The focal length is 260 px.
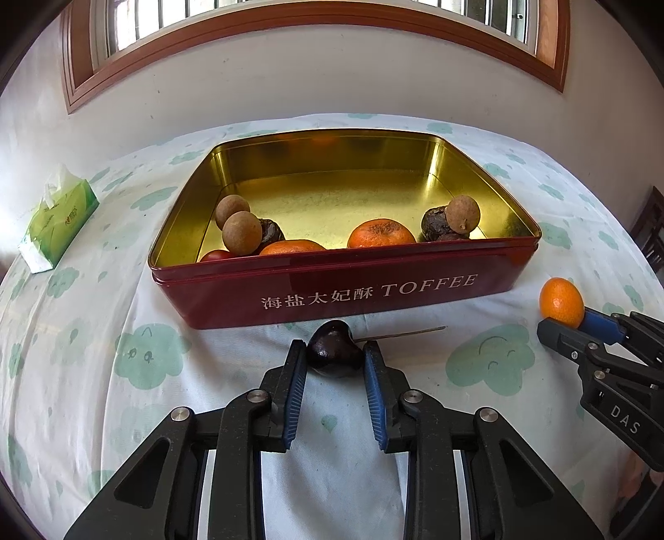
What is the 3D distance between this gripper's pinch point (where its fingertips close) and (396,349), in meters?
0.034

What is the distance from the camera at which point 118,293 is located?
0.151 m

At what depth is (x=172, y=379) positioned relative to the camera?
0.377ft

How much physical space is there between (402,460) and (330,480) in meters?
0.034

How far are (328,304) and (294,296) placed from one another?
0.019 meters

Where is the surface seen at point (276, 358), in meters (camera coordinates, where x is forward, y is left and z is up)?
(0.128, 0.030, -0.041)

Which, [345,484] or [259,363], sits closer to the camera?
[345,484]

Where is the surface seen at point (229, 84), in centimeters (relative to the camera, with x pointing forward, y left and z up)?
(43.1, 24.6, 46.4)

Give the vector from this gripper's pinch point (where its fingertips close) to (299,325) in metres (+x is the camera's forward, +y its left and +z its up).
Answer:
(0.010, 0.019, 0.010)

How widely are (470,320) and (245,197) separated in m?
0.218

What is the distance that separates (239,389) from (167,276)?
67 mm

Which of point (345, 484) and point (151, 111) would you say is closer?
point (345, 484)

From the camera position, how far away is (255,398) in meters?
0.075

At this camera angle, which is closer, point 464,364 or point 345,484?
point 345,484

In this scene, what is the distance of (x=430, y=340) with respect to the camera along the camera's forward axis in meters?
0.134

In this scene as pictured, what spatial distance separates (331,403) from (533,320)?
0.150m

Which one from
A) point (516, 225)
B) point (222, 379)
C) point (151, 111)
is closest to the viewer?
point (222, 379)

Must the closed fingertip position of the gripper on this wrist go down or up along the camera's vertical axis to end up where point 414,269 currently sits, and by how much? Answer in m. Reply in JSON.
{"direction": "up", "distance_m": 0.040}

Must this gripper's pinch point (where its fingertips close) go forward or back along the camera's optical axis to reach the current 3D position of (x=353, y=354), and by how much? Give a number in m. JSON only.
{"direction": "back", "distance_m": 0.019}

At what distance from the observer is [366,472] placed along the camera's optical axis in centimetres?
9.0

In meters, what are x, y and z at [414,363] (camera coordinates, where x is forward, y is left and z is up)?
(0.126, -0.043, -0.044)

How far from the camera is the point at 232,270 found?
0.349ft

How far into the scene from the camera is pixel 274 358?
0.128 meters

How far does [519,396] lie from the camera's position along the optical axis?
0.107 m

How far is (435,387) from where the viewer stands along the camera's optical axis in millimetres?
116

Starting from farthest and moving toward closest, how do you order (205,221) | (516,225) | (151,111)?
(151,111), (205,221), (516,225)

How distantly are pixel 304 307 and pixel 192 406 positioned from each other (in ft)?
0.268
